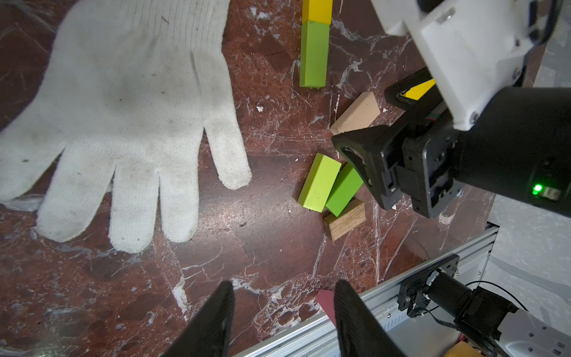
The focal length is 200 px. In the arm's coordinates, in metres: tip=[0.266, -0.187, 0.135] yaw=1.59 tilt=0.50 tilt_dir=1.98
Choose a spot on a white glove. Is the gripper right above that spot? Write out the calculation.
White glove: at (123, 108)
Going straight down, the gripper lands at: (228, 198)
Offset right in the image ≈ -0.068 m
Offset up in the image ≈ 0.079 m
Image right, in the arm's axes = (cos(yaw), sin(yaw)) = (cos(1.59), sin(1.59)) = (-0.019, 1.000)
Image up, in the arm's axes = (-sin(yaw), cos(yaw)) = (-1.000, -0.019)
Move = offset right · image right + offset up · image up = -0.068 · (-0.019, 1.000) + 0.079 · (-1.000, -0.019) = (-0.078, -0.070) m
Target = tip + move = (0.266, -0.187) + (-0.078, -0.070) = (0.188, -0.257) m
Length of the move = √((-0.078)² + (-0.070)²) = 0.105 m
Lined up (within 0.02 m)? 0.105 ≥ 0.02, so no
